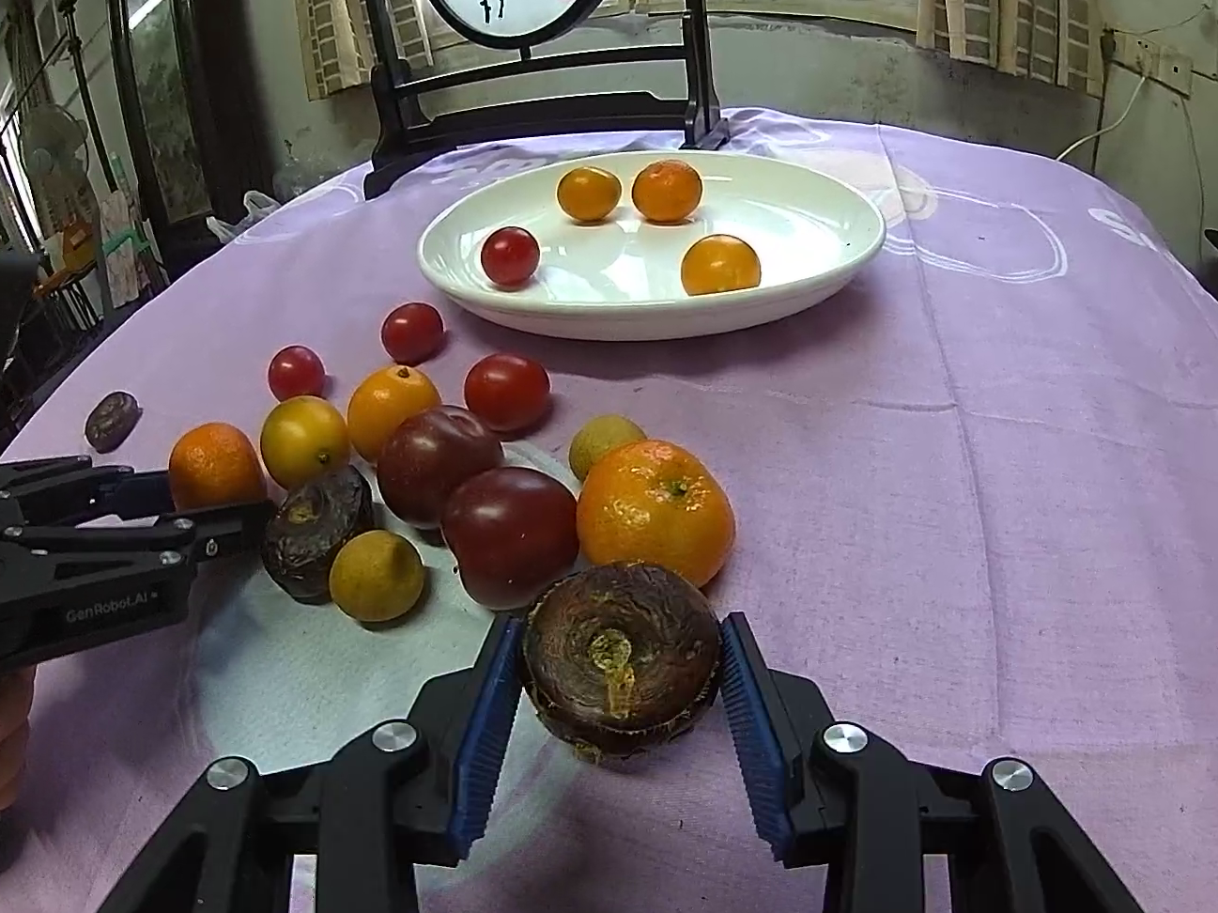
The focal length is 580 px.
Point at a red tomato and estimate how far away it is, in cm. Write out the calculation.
Position in the image: (506, 391)
Edge pixels: (464, 392), (549, 392)
Span in the image = 549 - 464 = 85 px
Physical span ≈ 3.2 cm
Depth = focal length * physical span / span in the image = 580 * 3.2 / 85 = 21.8 cm
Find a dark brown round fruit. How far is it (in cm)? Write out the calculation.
Position in the image: (621, 641)
Edge pixels: (525, 665), (719, 655)
Span in the image = sqrt((719 - 525)^2 + (665 - 655)^2) = 194 px
Physical span ≈ 3.8 cm
Depth = focal length * physical span / span in the image = 580 * 3.8 / 194 = 11.4 cm
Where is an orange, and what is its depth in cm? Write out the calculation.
Position in the image: (647, 505)
Edge pixels: (581, 492), (734, 525)
Span in the image = sqrt((734 - 581)^2 + (525 - 492)^2) = 157 px
Physical span ≈ 4.1 cm
Depth = focal length * physical span / span in the image = 580 * 4.1 / 157 = 15.1 cm
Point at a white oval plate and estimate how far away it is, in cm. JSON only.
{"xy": [606, 281], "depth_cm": 28.6}
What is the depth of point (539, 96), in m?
1.030
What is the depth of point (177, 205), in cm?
124.3
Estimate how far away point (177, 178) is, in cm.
117.1
